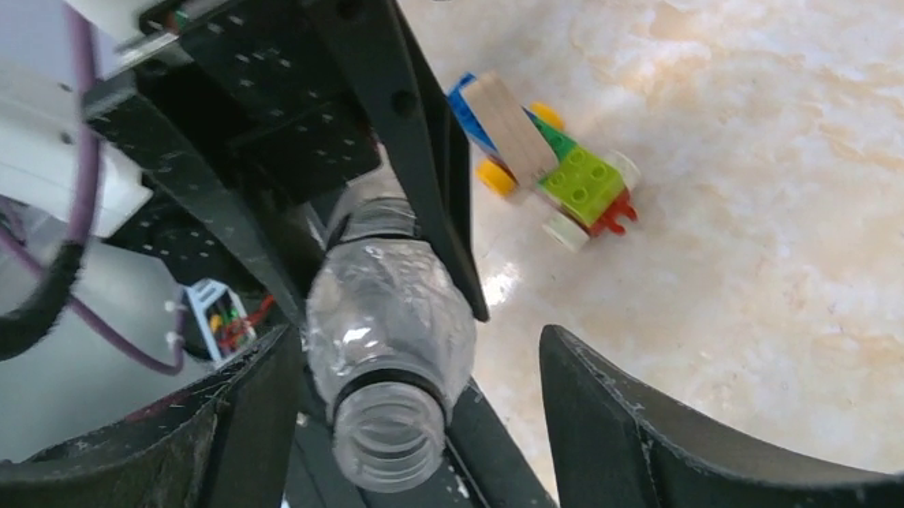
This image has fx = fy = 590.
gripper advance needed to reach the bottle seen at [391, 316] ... 1.3 centimetres
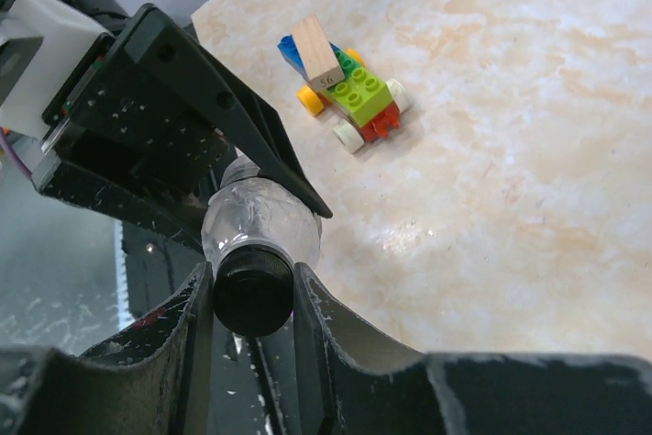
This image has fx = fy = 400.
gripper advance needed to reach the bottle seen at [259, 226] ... 2.2 centimetres
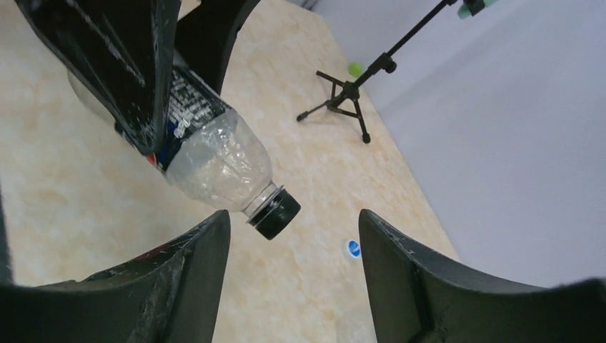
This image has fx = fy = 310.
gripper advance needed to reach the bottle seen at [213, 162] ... 3.1 centimetres
